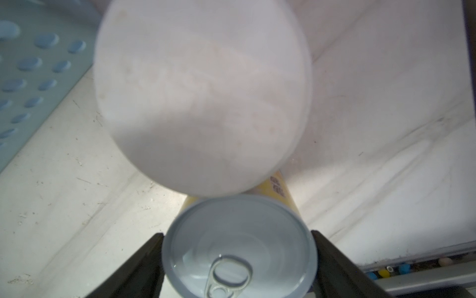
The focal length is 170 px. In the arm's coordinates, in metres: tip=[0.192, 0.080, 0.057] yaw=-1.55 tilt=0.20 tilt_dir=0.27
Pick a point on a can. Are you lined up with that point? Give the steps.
Can: pixel (238, 246)
Spot straight below the gripper: (236, 240)
Gap right in the picture ≈ 0.001 m
Gap up in the picture ≈ 0.009 m, after correcting for the viewing angle (in raw pixels, the point is below the landing spot)
Picture right, in the arm's axes = (cos(yaw), sin(yaw)) = (cos(-1.55), sin(-1.55)) = (0.021, -1.000)
Picture up, in the arm's axes = (-sin(yaw), cos(yaw)) = (1.000, 0.021)
Move = gap right · picture right + gap up · picture up = 0.001 · (0.021, -1.000) + 0.009 · (1.000, 0.021) = (0.009, -0.001) m
Goal = tip + move = (0.192, 0.080) + (0.009, -0.001) = (0.201, 0.079) m
Distance to move = √(0.009² + (-0.001)²) = 0.009 m
Lined up (within 0.02 m)? 0.009 < 0.02, so yes
